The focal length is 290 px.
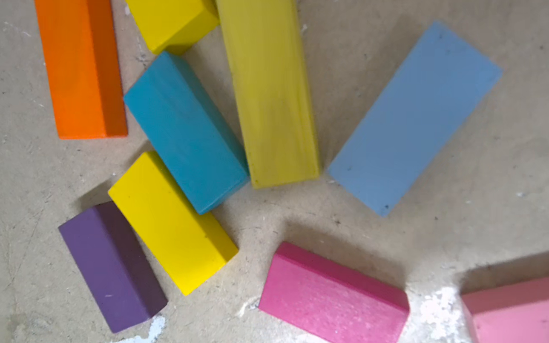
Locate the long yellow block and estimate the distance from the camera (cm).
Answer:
(265,67), 11.7 cm

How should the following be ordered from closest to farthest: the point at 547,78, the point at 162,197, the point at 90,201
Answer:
the point at 547,78 < the point at 162,197 < the point at 90,201

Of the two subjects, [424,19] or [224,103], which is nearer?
[424,19]

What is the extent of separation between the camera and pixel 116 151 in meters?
0.159

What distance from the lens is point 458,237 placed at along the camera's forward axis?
11.3 cm

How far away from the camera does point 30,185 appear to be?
17.9 centimetres

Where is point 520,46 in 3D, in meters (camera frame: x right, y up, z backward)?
(0.089, 0.042, -0.102)

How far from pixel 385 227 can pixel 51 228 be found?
189mm

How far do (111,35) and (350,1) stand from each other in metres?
0.110

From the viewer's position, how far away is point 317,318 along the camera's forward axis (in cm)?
11.9

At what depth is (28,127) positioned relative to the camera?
0.174 m

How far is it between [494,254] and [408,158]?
55 millimetres

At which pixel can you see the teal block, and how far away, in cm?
[186,133], 12.8 cm

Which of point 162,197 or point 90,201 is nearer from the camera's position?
point 162,197

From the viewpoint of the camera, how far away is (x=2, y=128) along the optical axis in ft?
0.589

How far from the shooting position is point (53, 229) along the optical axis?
0.178m

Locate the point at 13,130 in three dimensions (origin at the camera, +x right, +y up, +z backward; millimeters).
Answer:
(-147, 20, -178)

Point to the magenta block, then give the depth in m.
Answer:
(331, 302), 0.116 m

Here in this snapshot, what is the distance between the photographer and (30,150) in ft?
0.576

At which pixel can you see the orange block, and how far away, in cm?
[79, 45], 14.0 cm

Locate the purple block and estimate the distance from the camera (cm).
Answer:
(110, 267), 14.9 cm

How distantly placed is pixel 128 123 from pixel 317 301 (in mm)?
123

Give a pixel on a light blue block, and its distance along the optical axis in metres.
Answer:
(415, 120), 0.102 metres
